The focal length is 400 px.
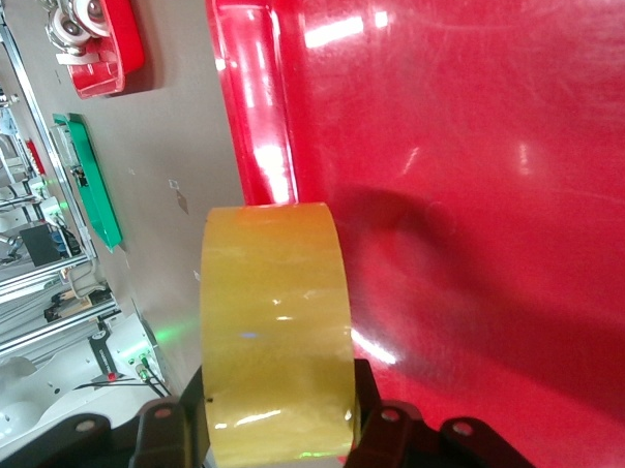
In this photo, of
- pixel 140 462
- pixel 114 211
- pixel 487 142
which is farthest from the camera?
pixel 114 211

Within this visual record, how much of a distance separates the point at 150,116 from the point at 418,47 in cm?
39.7

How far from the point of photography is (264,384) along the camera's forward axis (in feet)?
0.413

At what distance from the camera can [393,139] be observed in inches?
7.15

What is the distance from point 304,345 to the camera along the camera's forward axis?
0.129 metres

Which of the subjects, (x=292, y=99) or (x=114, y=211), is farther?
(x=114, y=211)

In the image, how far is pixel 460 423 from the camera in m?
0.107

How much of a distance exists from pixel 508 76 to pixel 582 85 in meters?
0.023

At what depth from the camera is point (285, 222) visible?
0.483 ft

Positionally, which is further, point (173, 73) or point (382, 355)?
point (173, 73)

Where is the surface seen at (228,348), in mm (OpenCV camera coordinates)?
(-27, 36, 126)

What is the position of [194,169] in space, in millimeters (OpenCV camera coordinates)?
(-121, -66, 410)

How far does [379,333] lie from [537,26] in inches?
6.91

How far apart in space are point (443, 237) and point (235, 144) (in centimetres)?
13.7

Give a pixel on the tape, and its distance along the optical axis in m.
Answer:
[277, 336], 0.128 m

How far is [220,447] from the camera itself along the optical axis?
0.125m

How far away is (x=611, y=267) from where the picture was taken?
126 mm

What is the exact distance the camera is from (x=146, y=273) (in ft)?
2.838
